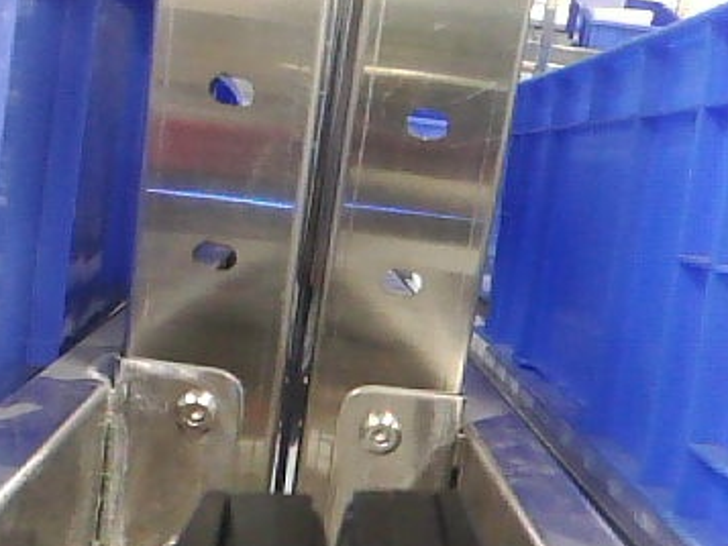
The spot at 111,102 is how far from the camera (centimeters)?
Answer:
38.2 centimeters
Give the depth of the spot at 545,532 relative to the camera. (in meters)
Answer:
0.247 meters
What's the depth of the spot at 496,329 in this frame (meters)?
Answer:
0.615 meters
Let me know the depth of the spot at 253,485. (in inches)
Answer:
13.4 inches
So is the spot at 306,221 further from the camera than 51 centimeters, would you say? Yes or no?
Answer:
No
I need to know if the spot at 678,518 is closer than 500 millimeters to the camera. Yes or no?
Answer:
Yes
